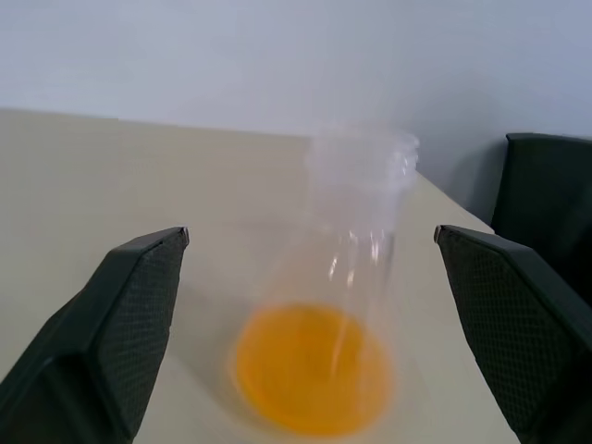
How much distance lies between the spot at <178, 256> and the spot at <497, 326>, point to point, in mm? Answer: 77 millimeters
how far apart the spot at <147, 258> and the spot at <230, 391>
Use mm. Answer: 160 millimeters
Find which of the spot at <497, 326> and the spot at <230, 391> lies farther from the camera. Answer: the spot at <230, 391>
